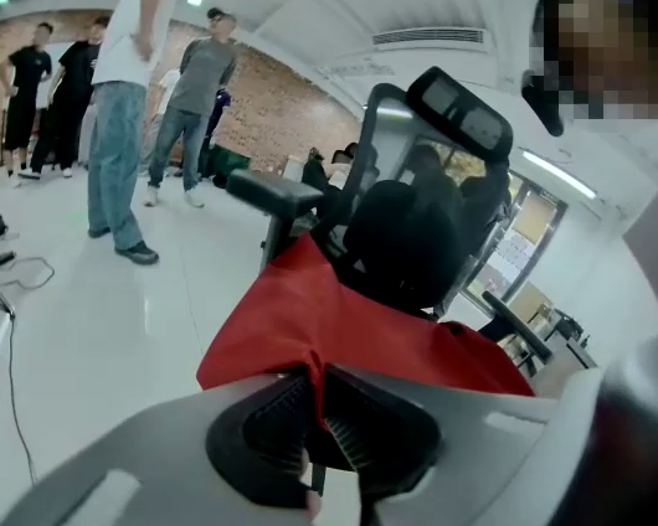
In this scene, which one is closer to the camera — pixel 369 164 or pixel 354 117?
pixel 369 164

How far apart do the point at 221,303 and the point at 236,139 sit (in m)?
3.265

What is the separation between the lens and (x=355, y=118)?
12.597ft

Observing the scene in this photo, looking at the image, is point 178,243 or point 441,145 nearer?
point 441,145

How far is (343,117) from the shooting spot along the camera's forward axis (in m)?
3.655

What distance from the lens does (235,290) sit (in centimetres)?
87.2

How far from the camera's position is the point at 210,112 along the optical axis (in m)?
1.082

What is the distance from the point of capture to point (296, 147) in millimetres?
3491

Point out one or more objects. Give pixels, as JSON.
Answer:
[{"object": "red cloth", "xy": [317, 323]}]

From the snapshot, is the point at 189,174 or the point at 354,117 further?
the point at 354,117

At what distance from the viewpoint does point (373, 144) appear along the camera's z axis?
439 millimetres

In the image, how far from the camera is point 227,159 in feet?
7.828

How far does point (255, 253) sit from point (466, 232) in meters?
1.204

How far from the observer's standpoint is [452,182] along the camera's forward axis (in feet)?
1.519

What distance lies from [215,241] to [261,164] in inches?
111.21

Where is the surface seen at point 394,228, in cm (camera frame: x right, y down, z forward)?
(16.6, -8.8, 46.7)

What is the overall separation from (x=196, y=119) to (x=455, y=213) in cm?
174.0

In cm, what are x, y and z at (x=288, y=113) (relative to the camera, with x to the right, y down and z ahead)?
(-69.6, -284.9, 297.4)
